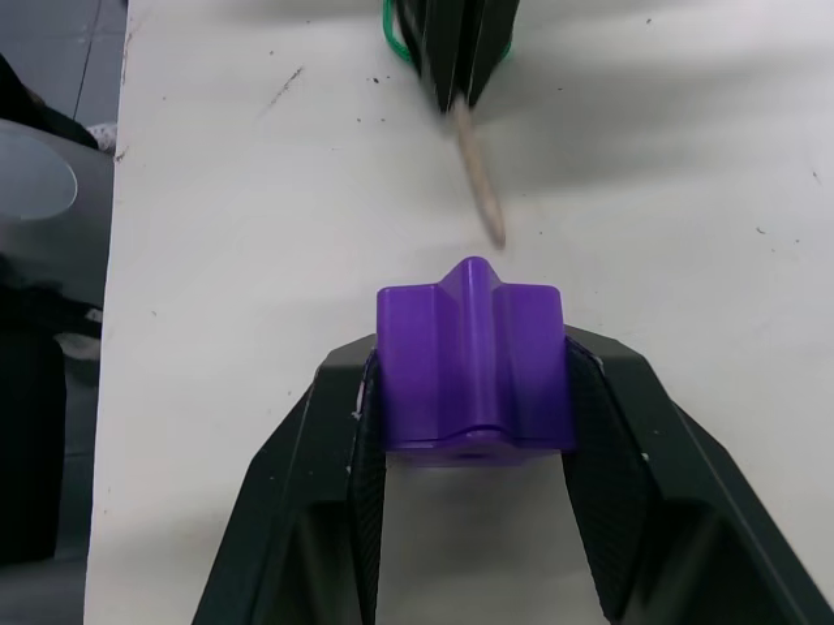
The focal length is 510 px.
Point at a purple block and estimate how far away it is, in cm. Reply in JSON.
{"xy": [472, 356], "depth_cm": 7.7}
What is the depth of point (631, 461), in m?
0.062
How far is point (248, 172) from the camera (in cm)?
12.7
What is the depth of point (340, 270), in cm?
11.6
